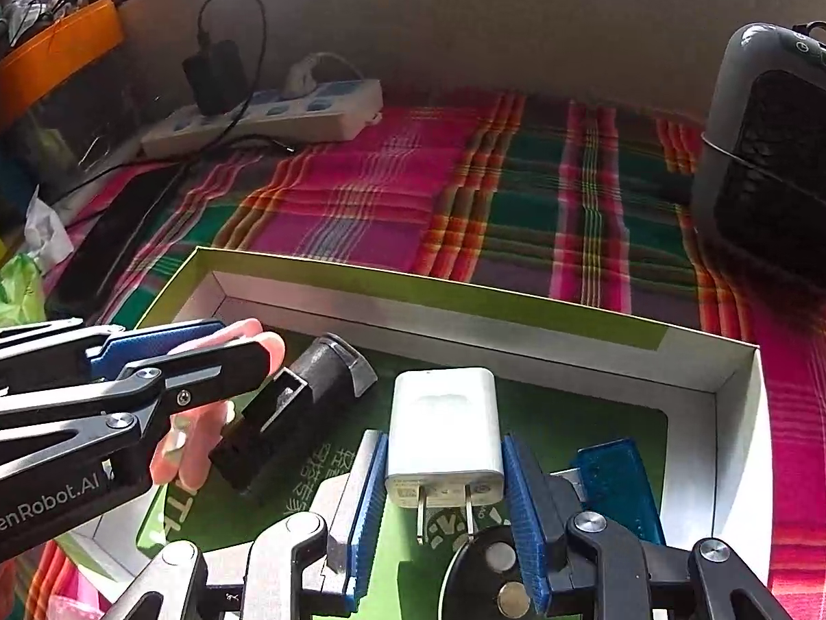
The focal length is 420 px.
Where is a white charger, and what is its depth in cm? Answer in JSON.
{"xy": [443, 425], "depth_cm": 11.7}
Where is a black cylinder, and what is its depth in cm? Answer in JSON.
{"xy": [321, 384], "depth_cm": 13.8}
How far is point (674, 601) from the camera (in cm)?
6.3
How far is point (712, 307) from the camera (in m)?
0.172
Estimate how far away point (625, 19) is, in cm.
23.9
